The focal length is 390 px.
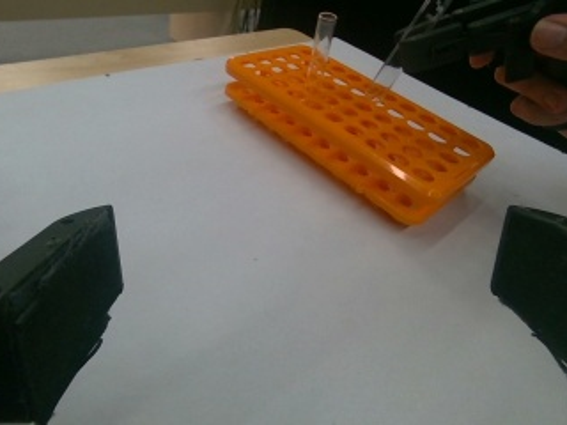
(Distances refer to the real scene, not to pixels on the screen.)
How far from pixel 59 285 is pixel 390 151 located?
28.1 centimetres

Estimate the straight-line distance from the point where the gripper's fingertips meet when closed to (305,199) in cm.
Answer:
21.0

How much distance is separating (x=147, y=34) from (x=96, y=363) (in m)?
2.36

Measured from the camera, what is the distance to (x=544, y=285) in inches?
3.24

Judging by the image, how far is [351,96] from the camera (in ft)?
1.23

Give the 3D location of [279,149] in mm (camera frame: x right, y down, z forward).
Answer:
(-5, -60, 368)

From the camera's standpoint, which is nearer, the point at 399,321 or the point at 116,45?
the point at 399,321

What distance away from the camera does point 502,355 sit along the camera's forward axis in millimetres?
250

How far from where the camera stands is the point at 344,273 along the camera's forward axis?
0.891ft

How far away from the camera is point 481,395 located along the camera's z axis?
8.88 inches

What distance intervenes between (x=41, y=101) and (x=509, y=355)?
0.43 metres

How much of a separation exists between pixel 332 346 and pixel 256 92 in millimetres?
261

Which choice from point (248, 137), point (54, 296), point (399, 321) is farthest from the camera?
point (248, 137)

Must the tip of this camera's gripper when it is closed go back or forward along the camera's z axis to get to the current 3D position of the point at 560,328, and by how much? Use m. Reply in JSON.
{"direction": "back", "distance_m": 0.035}

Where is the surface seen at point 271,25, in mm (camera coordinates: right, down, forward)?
(-46, -729, 1493)

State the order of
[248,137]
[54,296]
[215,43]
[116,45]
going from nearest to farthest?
1. [54,296]
2. [248,137]
3. [215,43]
4. [116,45]

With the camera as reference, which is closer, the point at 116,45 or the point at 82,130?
the point at 82,130

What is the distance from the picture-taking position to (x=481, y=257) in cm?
31.5

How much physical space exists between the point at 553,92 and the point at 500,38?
0.06 meters

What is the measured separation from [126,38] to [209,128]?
82.06 inches

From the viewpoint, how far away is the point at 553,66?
0.28 meters

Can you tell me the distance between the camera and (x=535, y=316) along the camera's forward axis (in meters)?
0.08

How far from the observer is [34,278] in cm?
6.1

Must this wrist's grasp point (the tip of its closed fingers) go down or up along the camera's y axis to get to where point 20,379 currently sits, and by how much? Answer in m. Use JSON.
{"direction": "down", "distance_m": 0.018}

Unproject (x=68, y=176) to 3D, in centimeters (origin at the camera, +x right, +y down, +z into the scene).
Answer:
(-16.3, -2.8, 28.4)

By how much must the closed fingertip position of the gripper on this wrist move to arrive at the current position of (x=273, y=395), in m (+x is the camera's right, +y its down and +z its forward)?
(-0.009, 0.088, 0.085)

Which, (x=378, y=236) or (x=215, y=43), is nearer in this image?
(x=378, y=236)
